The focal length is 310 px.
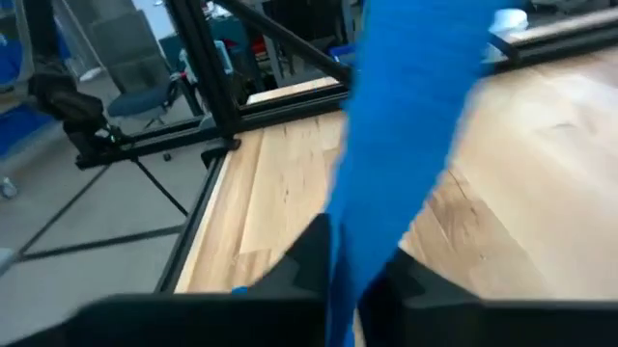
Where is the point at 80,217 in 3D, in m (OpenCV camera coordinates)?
(-1.558, 0.292, 2.094)

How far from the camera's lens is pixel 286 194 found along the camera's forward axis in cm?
34.0

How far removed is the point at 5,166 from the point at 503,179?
4509 mm

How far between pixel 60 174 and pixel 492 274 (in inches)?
138.53

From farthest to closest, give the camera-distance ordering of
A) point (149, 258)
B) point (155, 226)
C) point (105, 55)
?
point (105, 55), point (155, 226), point (149, 258)

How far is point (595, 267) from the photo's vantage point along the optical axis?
0.197m

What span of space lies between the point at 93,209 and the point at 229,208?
229.7cm

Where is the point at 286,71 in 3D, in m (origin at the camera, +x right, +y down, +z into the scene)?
(-0.196, -0.815, 2.480)

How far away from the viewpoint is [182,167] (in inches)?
92.76

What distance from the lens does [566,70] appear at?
428 millimetres

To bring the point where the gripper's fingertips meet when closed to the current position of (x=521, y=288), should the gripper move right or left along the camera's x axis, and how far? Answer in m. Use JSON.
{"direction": "right", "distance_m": 0.123}

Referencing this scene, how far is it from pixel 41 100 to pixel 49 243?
6.530 feet

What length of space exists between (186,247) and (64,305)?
5.306 feet

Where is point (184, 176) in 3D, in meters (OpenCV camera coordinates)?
(-0.895, 0.018, 2.216)

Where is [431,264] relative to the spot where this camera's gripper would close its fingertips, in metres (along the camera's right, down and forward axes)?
(0.077, 0.047, 0.117)

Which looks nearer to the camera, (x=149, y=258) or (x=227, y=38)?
(x=149, y=258)

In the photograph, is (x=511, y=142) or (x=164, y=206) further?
(x=164, y=206)

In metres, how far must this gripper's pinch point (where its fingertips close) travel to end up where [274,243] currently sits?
0.182

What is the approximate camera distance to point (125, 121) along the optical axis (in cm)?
263.2

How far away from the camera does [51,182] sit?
2.694 metres

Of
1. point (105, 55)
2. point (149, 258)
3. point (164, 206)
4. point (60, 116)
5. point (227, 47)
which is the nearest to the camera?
point (60, 116)

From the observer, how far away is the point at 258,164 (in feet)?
1.336

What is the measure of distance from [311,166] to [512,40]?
443 mm

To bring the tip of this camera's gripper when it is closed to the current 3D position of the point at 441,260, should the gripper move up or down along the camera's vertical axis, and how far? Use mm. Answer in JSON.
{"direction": "down", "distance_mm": 44}

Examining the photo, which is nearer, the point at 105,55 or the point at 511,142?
the point at 511,142

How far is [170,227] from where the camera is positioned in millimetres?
1753

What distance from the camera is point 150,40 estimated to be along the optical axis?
2.471m
